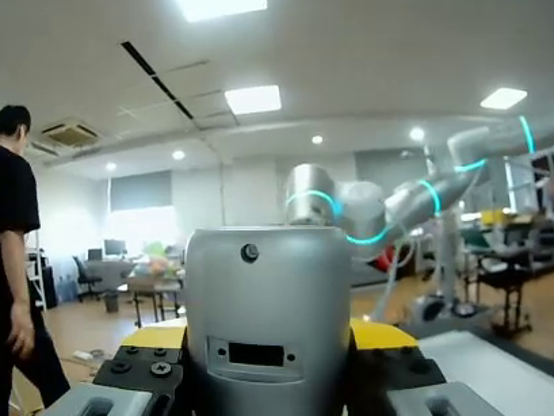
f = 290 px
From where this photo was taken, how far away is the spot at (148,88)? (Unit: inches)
102.4
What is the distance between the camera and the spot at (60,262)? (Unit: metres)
3.945
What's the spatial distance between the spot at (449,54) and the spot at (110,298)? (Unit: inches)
220.3
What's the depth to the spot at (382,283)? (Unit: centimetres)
147.6
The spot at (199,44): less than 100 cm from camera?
no
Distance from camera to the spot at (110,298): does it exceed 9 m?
no
